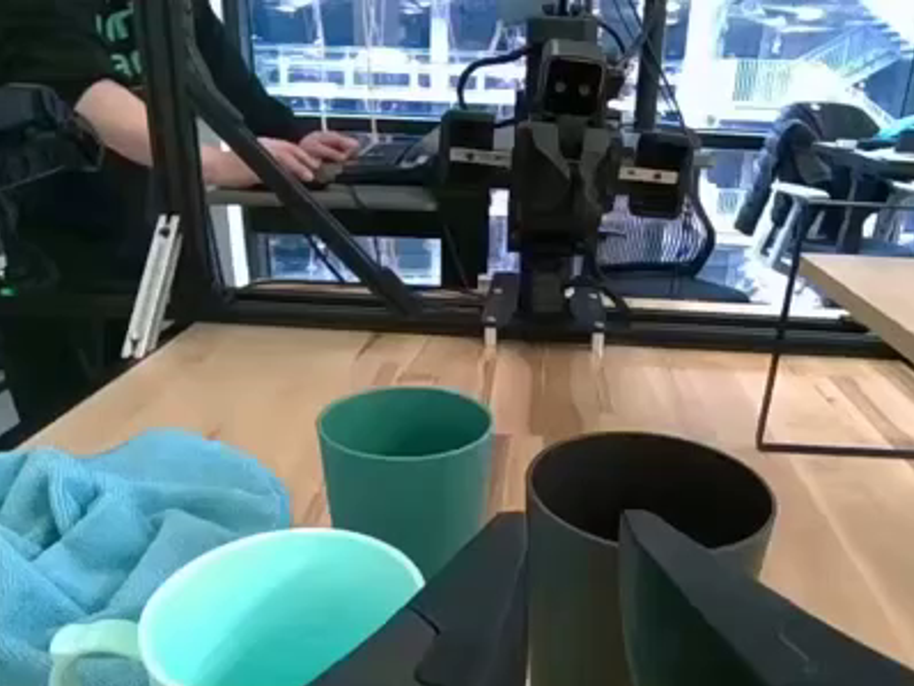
If this photo were cropped to just its left half, would most of the light turquoise mug at x=269, y=609 survive the crop?

yes

Assuming the lens faces north, is the black cup at x=605, y=473 east or west of the teal cup at x=400, y=434?

east

Suppose the teal cup at x=400, y=434 is pushed on its right side, camera view. Does it slide toward the black cup at x=605, y=473?

no

